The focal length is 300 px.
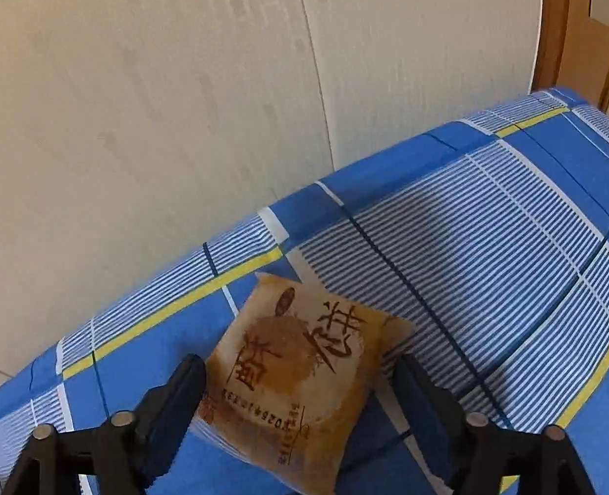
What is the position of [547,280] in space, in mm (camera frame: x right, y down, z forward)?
(128, 14, 119)

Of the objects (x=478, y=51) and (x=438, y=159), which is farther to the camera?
(x=478, y=51)

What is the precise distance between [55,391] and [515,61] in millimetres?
545

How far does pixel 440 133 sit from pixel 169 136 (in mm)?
180

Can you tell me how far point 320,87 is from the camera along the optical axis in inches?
7.37

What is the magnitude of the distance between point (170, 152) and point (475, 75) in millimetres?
297

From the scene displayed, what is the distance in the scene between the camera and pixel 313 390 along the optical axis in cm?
9.6

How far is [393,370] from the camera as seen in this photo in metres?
0.11

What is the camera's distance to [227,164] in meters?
0.19

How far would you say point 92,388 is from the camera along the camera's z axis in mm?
125

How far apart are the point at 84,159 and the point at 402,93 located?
0.24 m

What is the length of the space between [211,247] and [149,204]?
0.199 feet

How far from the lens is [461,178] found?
0.536 feet

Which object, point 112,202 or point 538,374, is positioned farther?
point 112,202

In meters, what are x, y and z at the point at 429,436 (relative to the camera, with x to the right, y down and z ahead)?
(0.038, 0.055, 0.071)

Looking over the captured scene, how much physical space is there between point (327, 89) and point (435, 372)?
7.29 inches

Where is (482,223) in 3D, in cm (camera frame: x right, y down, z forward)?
(9.7, -1.5, 14.4)

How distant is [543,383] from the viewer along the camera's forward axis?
93 millimetres

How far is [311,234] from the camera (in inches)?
6.20

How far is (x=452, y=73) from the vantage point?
0.746 feet

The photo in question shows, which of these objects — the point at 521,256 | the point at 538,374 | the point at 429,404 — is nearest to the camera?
the point at 429,404

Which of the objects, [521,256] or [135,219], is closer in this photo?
[521,256]

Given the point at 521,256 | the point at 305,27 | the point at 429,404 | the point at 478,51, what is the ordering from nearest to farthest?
the point at 429,404, the point at 521,256, the point at 305,27, the point at 478,51
